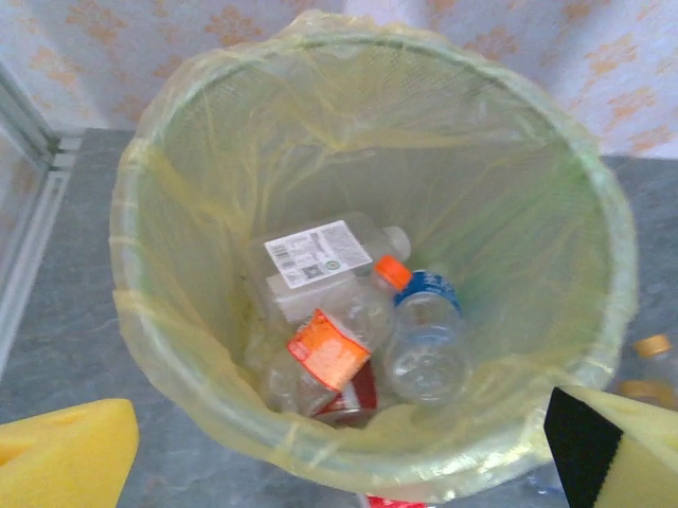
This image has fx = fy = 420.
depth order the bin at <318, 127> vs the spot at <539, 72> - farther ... the spot at <539, 72>
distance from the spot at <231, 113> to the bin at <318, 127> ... 8 cm
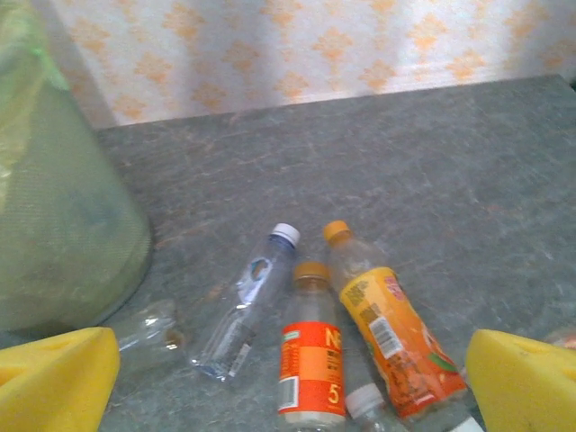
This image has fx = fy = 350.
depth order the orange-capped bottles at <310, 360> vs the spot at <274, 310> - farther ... the spot at <274, 310>
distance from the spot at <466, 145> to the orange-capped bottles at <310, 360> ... 39 cm
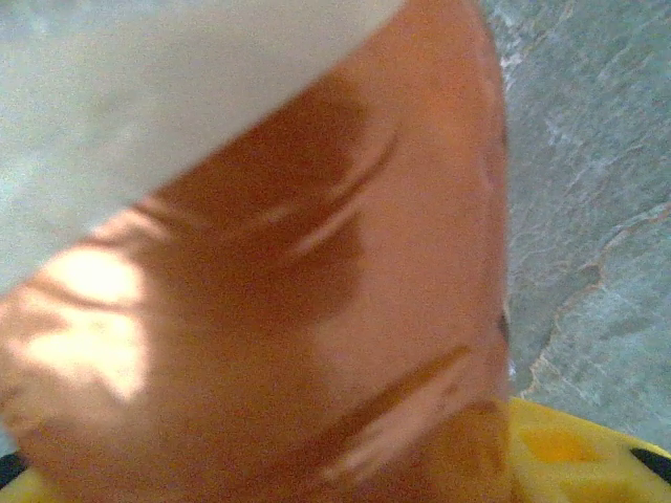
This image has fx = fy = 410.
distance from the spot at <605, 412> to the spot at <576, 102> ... 8 cm
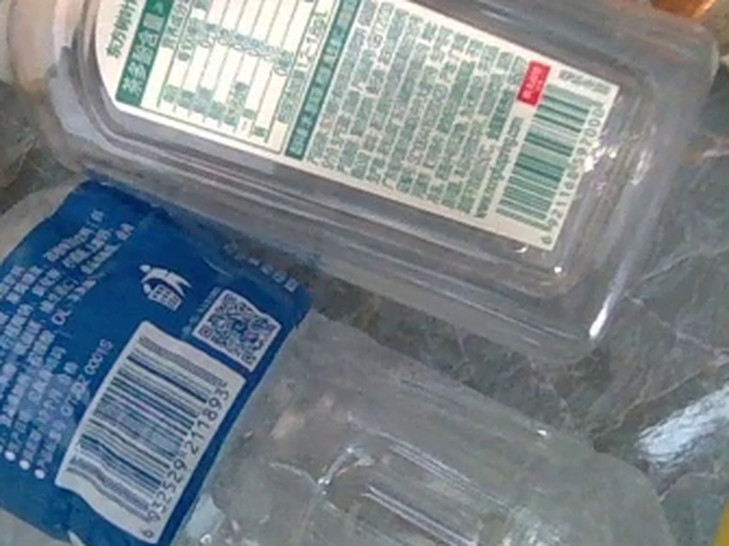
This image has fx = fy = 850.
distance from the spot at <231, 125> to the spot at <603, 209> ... 6 cm
